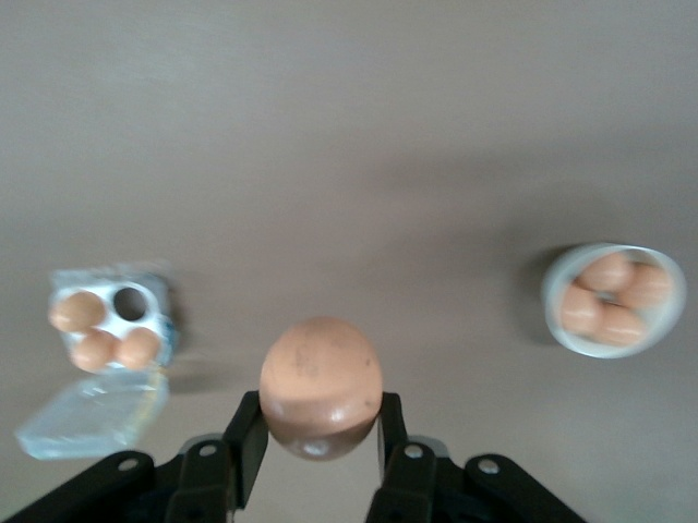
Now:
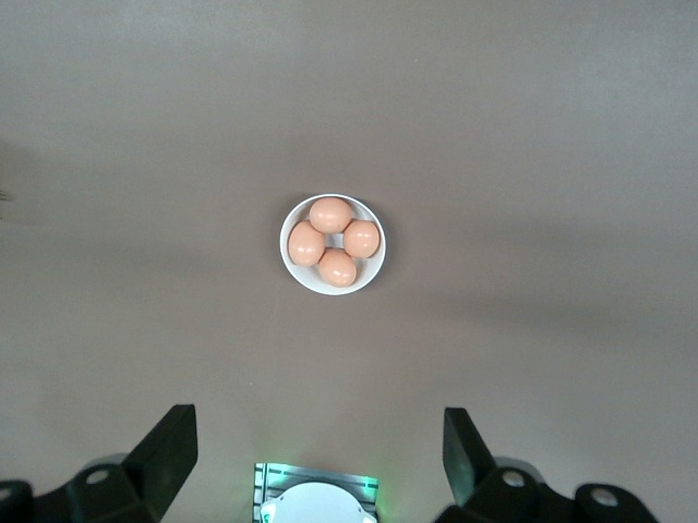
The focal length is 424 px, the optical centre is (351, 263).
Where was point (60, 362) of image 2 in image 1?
[273, 488]
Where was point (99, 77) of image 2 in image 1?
[298, 176]
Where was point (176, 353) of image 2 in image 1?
hidden
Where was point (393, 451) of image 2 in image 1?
[662, 500]
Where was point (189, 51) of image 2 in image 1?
[403, 122]
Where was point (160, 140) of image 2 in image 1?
[375, 228]
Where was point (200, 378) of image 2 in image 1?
hidden
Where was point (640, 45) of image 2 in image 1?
out of view
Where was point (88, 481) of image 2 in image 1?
on the gripper
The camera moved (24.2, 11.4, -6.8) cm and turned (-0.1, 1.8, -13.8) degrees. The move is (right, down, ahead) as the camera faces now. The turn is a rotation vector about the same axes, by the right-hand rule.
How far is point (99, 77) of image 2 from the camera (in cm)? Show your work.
In image 1: (298, 176)
Lens distortion: small
With the camera's turn undone = (298, 176) rotated by (0.1, -1.8, 13.8) degrees = (307, 163)
Disparity in x = 307 - 99 = 208 px
Pixels from centre = 307 - 351 = -44 px
Depth = (focal length × move right - pixels from centre × move ahead) / disparity = (424 × 24.2 - (-44) × (-6.8)) / 208 = (10260.8 - 299.2) / 208 = 9961.6 / 208 = 47.9 cm
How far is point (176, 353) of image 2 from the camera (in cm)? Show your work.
In image 1: hidden, so can't triangulate
Estimated depth ≈ 59.5 cm
